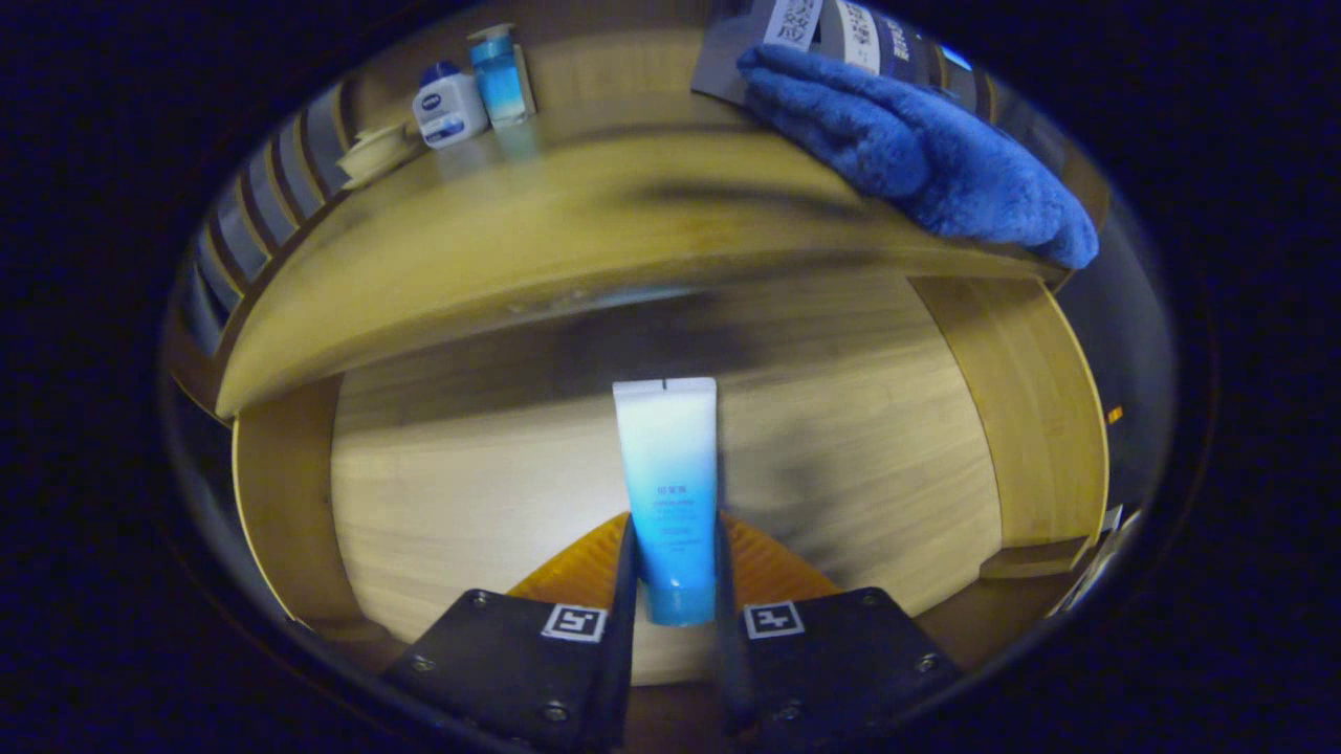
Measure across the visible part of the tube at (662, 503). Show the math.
Real size ≈ 3.4 cm
Endpoints: (631, 505), (716, 500)
Size in the image = √((716 − 631)² + (505 − 500)²) = 85 px
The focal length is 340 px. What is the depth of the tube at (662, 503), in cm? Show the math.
Distance = focal length × real size / size in the image = 340 × 3.4 / 85 = 13.6 cm
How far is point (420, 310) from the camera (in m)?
0.064
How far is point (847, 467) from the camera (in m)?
0.161
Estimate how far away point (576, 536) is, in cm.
15.2
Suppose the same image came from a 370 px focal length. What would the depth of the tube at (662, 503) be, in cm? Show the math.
Distance = focal length × real size / size in the image = 370 × 3.4 / 85 = 14.8 cm
